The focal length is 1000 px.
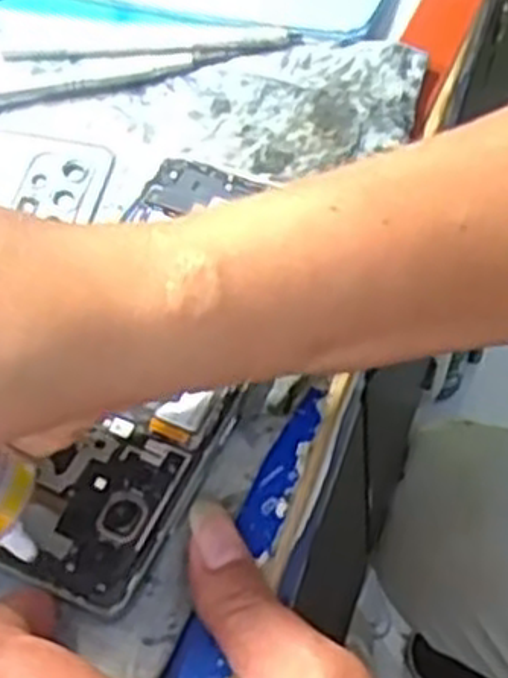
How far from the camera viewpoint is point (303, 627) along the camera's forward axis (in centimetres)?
26.7

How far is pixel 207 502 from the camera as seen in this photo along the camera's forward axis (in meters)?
0.298

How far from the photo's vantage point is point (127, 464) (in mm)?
301

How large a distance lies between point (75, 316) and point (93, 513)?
0.089 meters

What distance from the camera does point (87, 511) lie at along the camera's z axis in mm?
297

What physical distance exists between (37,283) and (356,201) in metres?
0.084

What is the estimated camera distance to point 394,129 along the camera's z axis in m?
0.373

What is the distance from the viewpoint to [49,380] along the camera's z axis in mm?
224

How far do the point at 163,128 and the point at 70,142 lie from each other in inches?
1.42

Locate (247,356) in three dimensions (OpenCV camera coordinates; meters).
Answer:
(-0.002, 0.004, 0.255)

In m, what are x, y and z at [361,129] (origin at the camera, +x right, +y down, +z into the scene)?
(0.041, -0.079, 0.372)

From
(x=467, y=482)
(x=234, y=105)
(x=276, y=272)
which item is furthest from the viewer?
(x=467, y=482)

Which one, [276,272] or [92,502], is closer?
[276,272]

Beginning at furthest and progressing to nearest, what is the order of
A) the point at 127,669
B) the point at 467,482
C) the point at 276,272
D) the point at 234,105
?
1. the point at 467,482
2. the point at 234,105
3. the point at 127,669
4. the point at 276,272

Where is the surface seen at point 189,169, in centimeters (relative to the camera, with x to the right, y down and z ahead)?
(-2.4, -6.2, 36.2)

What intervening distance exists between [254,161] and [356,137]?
4.0 cm

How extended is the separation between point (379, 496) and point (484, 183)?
0.305 meters

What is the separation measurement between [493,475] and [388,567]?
0.091 m

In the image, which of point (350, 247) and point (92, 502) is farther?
point (92, 502)

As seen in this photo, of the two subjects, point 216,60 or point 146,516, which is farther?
point 216,60

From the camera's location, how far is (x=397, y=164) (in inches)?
10.42

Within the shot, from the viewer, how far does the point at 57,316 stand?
22.5cm

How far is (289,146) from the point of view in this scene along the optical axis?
1.224ft
